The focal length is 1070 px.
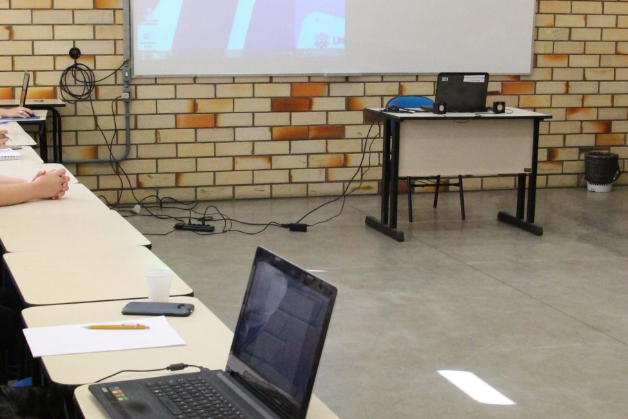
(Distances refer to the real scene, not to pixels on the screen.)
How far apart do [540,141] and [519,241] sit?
2.19m

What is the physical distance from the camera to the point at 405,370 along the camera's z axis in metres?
4.26

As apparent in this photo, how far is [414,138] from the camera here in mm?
6888

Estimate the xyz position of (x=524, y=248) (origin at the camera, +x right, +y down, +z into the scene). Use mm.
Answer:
(1295, 243, 6579)

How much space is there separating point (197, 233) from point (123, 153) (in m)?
1.34

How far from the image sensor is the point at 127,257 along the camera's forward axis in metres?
3.26

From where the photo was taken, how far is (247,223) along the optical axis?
7.22 m

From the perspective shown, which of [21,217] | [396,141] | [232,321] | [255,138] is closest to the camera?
[21,217]

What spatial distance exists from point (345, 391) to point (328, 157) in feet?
14.6

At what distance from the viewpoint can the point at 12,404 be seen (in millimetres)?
2382

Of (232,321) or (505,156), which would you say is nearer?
(232,321)

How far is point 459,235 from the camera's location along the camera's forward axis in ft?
23.0

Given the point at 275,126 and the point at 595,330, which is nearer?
the point at 595,330

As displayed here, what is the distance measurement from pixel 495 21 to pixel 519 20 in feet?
0.71

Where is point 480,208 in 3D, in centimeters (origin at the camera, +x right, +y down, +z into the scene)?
(123, 0, 792)

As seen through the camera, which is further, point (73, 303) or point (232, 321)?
point (232, 321)

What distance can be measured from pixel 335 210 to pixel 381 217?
2.68 ft

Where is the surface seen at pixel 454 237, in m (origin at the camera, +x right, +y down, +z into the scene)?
(0.91, 0.18, 6.91)

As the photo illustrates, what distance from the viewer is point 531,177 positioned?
23.4 feet

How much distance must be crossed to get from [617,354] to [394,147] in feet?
8.73

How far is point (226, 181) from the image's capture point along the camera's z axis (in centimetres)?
813

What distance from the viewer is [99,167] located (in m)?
7.84

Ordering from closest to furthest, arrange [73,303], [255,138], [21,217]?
[73,303], [21,217], [255,138]
